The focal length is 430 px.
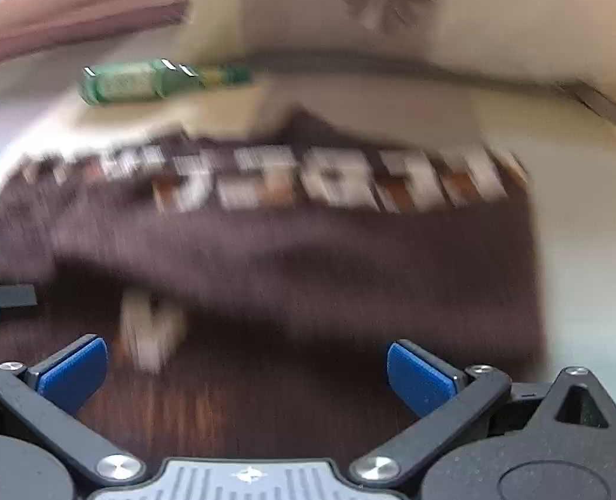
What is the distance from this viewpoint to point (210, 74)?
19.20 inches

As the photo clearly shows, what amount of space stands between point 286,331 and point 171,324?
7.2 cm

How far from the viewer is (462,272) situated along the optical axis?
248 millimetres

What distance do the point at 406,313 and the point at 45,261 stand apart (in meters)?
0.26

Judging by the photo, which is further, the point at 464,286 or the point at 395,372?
the point at 464,286

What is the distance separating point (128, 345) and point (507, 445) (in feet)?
0.77

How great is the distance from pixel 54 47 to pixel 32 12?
130 mm

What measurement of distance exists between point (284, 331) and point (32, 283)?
0.20 m

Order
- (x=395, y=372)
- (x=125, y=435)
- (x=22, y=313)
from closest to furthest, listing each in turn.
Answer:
1. (x=395, y=372)
2. (x=125, y=435)
3. (x=22, y=313)

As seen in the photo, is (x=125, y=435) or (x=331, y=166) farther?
(x=331, y=166)

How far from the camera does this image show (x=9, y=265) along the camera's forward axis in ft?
0.95

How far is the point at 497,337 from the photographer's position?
224 mm

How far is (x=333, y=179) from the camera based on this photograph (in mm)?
306

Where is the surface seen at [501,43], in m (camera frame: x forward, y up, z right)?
(0.423, 0.230, 0.229)

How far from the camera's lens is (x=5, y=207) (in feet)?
1.10

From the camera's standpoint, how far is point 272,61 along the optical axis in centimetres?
51.7

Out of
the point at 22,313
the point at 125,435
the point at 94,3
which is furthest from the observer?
the point at 94,3

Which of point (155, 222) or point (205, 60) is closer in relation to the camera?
point (155, 222)

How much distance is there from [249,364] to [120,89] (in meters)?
0.43

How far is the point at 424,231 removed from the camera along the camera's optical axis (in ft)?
0.88

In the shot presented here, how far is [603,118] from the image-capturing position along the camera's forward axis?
15.31 inches

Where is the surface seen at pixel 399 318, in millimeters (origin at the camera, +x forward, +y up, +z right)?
(232, -37, 50)

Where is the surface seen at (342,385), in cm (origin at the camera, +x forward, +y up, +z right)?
(21.9, -7.0, 1.9)
